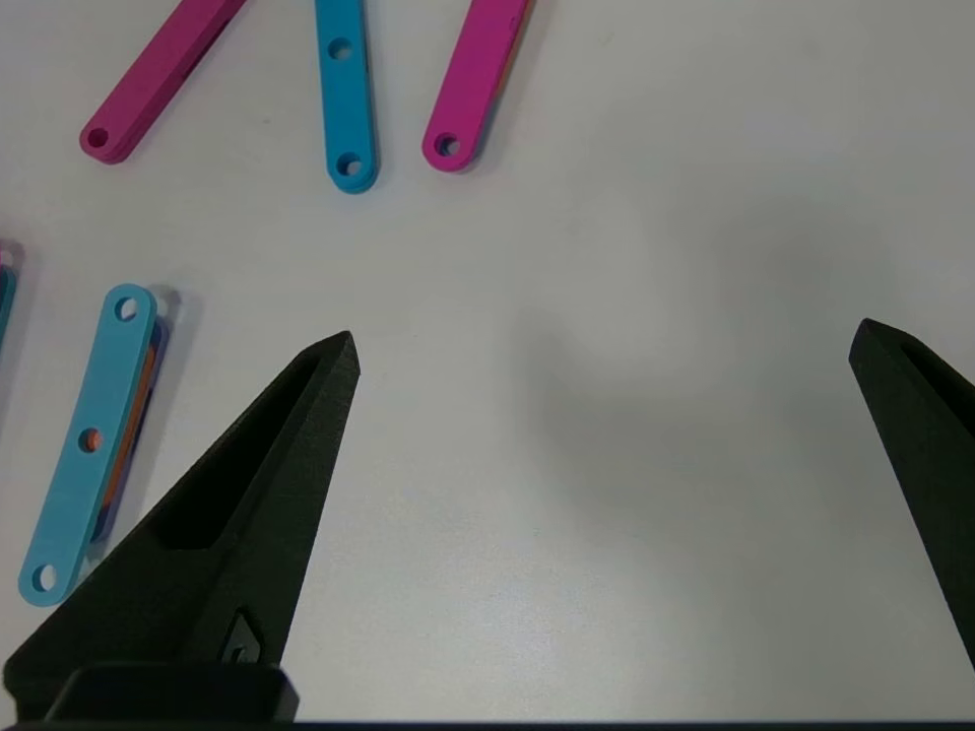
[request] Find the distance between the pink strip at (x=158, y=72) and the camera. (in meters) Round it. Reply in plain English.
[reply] The pink strip at (x=158, y=72) lies at roughly 0.27 meters from the camera.
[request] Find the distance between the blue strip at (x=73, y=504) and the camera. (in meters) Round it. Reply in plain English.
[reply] The blue strip at (x=73, y=504) lies at roughly 0.24 meters from the camera.
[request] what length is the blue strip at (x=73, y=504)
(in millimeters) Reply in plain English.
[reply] Physically, the blue strip at (x=73, y=504) is about 117 millimeters in length.
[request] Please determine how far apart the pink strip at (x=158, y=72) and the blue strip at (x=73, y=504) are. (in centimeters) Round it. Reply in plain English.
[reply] The pink strip at (x=158, y=72) and the blue strip at (x=73, y=504) are 17 centimeters apart.
